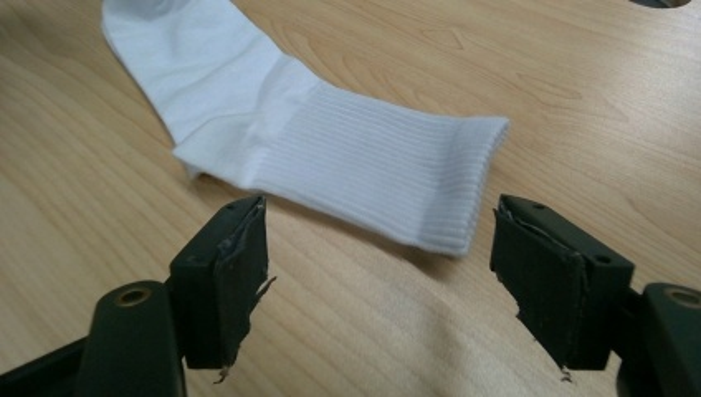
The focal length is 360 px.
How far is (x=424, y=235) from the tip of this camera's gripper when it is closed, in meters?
0.041

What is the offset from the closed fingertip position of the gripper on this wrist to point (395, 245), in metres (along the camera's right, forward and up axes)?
(0.012, 0.047, -0.015)

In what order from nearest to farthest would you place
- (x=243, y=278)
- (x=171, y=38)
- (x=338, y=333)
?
(x=243, y=278), (x=338, y=333), (x=171, y=38)

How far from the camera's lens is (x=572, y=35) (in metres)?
0.226

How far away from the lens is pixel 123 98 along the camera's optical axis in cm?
21.7

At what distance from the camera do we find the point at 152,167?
189 mm

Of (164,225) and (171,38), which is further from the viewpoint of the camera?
(171,38)

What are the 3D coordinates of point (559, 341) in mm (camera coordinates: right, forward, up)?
(44, 75, -30)

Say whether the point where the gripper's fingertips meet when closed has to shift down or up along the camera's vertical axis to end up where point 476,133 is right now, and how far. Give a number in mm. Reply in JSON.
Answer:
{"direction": "up", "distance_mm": 36}

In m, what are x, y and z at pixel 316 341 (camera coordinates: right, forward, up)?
(-0.013, 0.141, -0.056)

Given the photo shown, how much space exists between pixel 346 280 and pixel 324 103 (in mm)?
94

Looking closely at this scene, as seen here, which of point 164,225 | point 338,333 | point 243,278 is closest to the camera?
point 243,278

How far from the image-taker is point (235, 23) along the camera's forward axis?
0.232 meters

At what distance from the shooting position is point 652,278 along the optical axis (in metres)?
0.146

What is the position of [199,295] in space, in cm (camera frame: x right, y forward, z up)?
(-2.7, 6.4, -1.7)

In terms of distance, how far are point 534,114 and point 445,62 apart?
6.2cm

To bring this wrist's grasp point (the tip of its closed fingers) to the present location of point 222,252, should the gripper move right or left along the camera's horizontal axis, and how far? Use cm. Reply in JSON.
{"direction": "left", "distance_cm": 3.3}

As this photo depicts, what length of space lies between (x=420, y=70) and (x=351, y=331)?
0.510ft

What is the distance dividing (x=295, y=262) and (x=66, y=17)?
0.269 metres

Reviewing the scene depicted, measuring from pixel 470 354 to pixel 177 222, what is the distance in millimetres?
141

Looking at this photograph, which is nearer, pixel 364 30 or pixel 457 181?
pixel 457 181

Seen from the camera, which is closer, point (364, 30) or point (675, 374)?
point (675, 374)

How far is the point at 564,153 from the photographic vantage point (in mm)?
180

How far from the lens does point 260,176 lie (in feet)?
0.556

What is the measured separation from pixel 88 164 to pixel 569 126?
0.258m

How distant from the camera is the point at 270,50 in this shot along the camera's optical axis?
21.7 cm

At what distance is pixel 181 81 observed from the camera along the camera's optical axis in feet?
0.689
